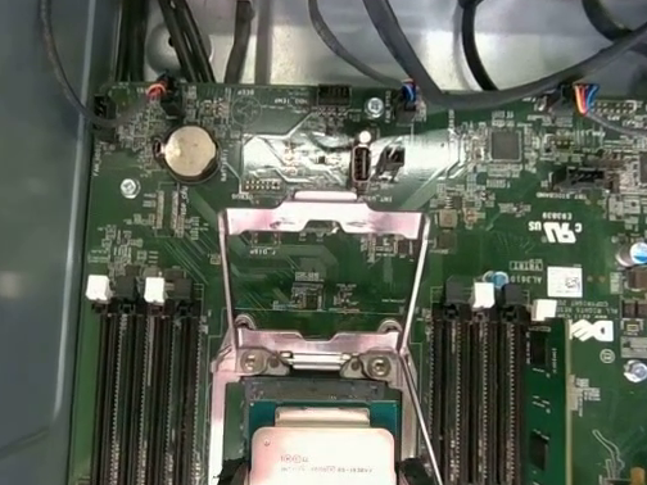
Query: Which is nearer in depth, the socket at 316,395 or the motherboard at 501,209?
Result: Closer: the socket
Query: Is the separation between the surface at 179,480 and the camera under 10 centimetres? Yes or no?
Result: No
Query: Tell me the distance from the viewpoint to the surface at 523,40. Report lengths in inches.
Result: Roughly 8.9 inches from the viewpoint.
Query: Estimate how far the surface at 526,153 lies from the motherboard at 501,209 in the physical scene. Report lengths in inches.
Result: Just about 1.0 inches.
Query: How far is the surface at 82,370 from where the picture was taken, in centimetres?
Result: Roughly 18.3 centimetres from the viewpoint.
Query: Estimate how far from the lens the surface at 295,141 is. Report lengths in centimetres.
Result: Looks like 20.2 centimetres.
